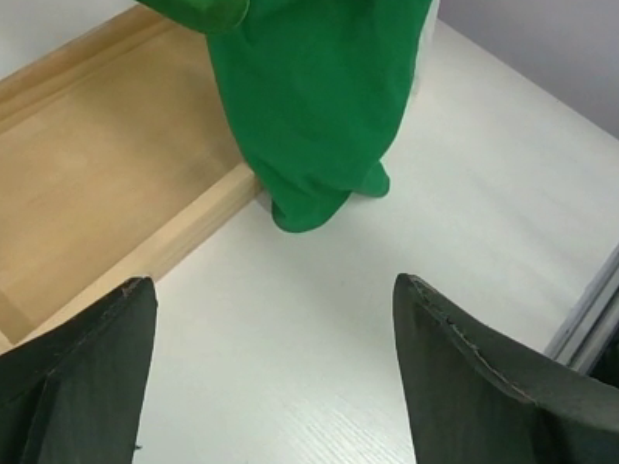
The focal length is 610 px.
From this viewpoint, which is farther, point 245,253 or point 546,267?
point 546,267

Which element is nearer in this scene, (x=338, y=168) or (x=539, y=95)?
(x=338, y=168)

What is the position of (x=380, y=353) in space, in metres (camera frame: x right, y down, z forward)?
(0.061, 0.104, 0.531)

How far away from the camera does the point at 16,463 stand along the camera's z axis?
0.07 meters

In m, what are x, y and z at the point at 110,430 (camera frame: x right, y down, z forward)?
(-0.036, 0.036, 0.110)

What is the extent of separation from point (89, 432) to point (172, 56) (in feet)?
2.03

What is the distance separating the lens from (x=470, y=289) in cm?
58.2

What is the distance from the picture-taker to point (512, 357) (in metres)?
0.10

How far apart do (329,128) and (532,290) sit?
0.851 feet

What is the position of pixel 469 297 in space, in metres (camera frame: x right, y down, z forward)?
(0.148, 0.060, 0.578)

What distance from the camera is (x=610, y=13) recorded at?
0.69 meters

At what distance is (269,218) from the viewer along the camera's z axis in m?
0.58

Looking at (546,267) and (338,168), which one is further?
(546,267)

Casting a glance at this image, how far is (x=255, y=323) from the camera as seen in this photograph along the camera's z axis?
0.52m

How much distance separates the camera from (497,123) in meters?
0.71

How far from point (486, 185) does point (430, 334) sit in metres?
0.56

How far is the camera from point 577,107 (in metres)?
0.79

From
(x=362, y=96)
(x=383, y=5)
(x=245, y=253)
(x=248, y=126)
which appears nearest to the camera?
(x=383, y=5)

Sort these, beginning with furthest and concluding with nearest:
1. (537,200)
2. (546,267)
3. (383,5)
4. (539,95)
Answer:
1. (539,95)
2. (537,200)
3. (546,267)
4. (383,5)

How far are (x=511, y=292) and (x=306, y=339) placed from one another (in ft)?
0.68

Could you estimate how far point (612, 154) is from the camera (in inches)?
28.17

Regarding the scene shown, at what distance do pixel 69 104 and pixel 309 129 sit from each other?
265 mm
